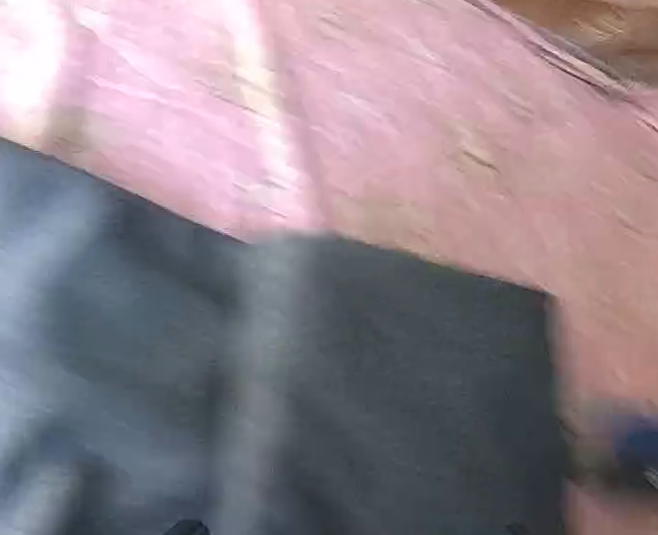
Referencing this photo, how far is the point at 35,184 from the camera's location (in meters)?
0.252

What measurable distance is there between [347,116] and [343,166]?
0.040 m

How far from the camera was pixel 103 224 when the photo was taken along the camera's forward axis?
25.8cm

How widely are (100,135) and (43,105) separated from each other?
2.8cm

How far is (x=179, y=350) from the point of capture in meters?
0.248

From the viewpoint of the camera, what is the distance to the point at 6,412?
0.203m

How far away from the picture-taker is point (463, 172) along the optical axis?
41.2cm

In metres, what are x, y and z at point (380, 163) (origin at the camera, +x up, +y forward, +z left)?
(0.054, 0.373, -0.026)

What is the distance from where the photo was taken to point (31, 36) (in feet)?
0.963

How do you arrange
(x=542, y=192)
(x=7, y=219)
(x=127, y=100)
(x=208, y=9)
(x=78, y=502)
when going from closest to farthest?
1. (x=78, y=502)
2. (x=7, y=219)
3. (x=127, y=100)
4. (x=208, y=9)
5. (x=542, y=192)

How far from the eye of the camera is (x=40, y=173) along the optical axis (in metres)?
0.255

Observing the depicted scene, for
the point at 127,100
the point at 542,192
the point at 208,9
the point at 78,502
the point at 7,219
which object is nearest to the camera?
the point at 78,502

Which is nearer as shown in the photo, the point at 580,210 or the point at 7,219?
the point at 7,219

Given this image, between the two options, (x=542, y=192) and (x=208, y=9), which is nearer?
(x=208, y=9)

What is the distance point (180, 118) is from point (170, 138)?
0.59 inches

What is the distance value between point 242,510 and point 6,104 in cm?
18.2

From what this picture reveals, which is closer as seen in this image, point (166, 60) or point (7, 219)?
point (7, 219)

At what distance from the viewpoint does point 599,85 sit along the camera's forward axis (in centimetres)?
60.2

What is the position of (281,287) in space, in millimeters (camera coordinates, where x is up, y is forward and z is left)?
(-8, 280, 18)

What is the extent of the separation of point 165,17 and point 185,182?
106 millimetres

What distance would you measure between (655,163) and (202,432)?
1.659ft

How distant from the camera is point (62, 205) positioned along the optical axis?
25.3 centimetres

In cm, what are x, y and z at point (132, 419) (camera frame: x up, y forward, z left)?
(-4.7, 22.4, 6.4)
